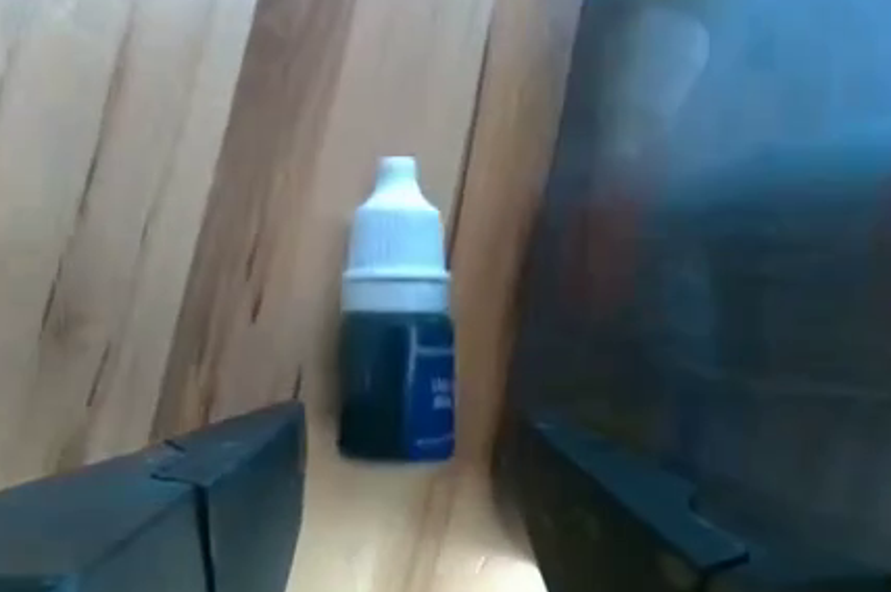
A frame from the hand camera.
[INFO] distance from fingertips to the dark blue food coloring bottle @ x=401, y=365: 12 millimeters.
